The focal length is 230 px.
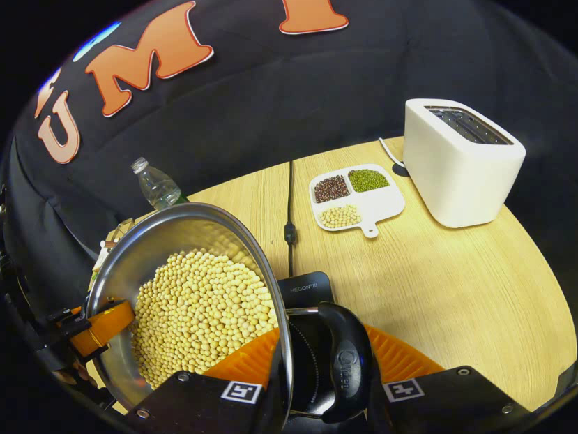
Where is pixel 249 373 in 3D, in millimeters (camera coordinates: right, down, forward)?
(-22, 81, 78)

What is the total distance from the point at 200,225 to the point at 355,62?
15.28 inches

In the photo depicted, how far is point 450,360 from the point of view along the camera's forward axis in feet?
0.437

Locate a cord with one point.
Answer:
(290, 211)

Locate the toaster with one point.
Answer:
(461, 162)

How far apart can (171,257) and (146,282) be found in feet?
0.181

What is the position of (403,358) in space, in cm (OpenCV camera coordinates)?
(5.4, 8.0, 7.7)

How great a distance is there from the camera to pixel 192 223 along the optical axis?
0.646 feet

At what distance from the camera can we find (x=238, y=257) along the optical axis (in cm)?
19.7

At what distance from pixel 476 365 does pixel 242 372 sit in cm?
23.4

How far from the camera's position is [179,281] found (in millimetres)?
208

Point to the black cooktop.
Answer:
(307,291)

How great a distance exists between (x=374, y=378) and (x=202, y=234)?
19.1 centimetres

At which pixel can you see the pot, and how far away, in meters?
(178, 232), 0.209 meters

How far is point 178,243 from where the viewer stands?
0.219m

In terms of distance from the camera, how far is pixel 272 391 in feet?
0.212

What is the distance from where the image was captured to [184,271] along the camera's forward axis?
0.705 ft

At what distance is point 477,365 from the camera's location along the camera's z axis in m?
0.112

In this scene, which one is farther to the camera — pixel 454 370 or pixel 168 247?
pixel 168 247

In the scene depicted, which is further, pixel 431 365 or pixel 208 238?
pixel 208 238
